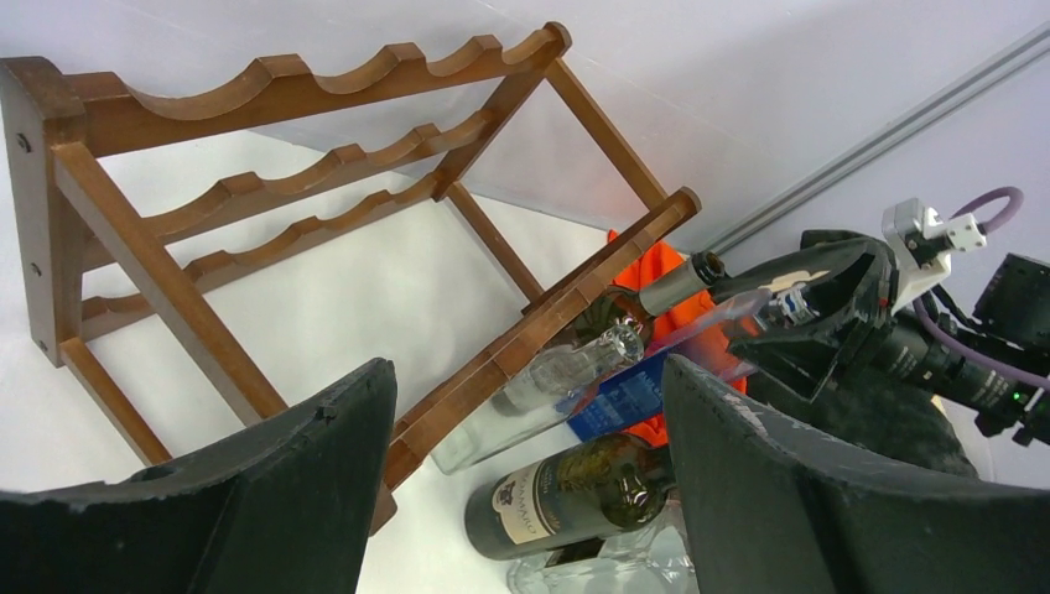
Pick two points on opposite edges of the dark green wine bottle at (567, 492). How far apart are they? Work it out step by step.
True span ≈ 6.5 cm
Edge pixels: (557, 455), (581, 539)
Span in the image = √((581 − 557)² + (539 − 455)²) = 87 px
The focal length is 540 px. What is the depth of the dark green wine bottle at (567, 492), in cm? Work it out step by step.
Depth = focal length × true span / span in the image = 540 × 6.5 / 87 = 40.3 cm
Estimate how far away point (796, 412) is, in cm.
67.2
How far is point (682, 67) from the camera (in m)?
0.637
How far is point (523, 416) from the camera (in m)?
0.427
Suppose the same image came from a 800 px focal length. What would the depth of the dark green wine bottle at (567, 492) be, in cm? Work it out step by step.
Depth = focal length × true span / span in the image = 800 × 6.5 / 87 = 59.8 cm
